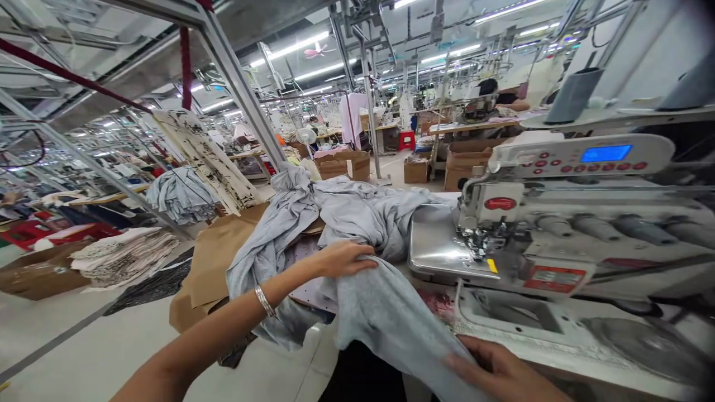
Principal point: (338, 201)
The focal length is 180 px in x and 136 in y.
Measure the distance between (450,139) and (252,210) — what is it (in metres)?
2.133

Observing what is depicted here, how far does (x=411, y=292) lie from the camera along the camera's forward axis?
0.932 ft

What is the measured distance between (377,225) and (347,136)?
3.173 metres

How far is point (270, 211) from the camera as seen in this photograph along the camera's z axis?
57.5 centimetres

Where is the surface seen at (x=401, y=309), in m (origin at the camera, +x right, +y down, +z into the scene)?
(0.101, 0.231, 0.284)

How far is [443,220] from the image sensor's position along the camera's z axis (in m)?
0.372

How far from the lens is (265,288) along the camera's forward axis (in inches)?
10.46

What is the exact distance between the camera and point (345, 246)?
0.985 ft

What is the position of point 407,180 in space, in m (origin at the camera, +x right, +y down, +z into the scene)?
(0.866, -0.369, 2.219)

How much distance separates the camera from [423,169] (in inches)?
81.33

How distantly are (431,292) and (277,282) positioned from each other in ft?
0.950

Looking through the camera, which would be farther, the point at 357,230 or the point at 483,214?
the point at 357,230

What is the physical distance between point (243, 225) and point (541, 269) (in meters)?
0.753

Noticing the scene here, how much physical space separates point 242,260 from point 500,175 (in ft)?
1.646

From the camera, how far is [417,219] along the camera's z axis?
0.388 m

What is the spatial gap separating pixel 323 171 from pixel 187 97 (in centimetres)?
173.2

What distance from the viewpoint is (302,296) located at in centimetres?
36.8

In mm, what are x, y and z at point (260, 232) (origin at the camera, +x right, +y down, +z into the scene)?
(-207, 105, 463)

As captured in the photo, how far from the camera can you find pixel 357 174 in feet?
7.075
